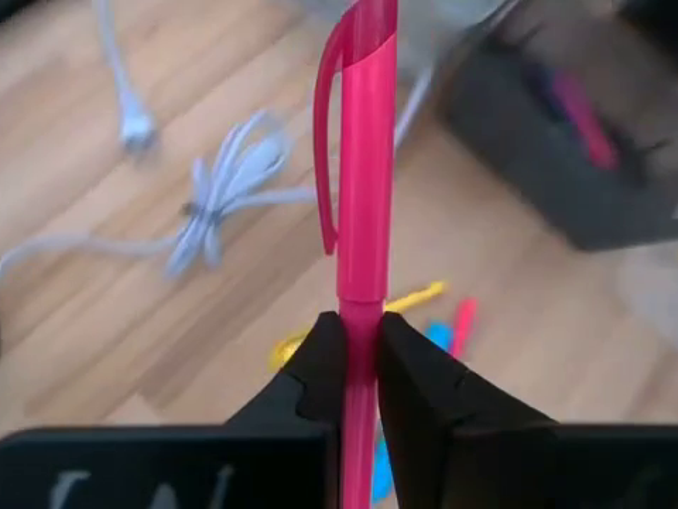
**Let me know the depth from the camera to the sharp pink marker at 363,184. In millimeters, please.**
95 millimeters

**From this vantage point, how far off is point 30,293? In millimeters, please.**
279 millimeters

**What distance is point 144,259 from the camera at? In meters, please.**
0.299 meters

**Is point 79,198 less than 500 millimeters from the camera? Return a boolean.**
true

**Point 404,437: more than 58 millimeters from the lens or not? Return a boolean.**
true

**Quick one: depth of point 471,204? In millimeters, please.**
363 millimeters

